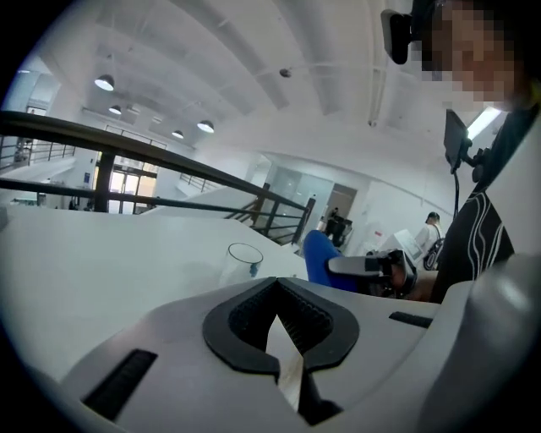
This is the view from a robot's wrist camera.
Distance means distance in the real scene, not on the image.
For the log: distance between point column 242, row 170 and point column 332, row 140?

approx 311.2 centimetres

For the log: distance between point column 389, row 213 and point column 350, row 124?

approx 235.8 centimetres

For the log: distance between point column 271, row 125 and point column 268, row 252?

approx 434.7 centimetres

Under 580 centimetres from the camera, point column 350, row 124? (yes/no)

Yes.

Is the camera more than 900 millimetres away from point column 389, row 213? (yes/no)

Yes.

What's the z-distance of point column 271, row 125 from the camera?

Estimated at 362.3 centimetres.

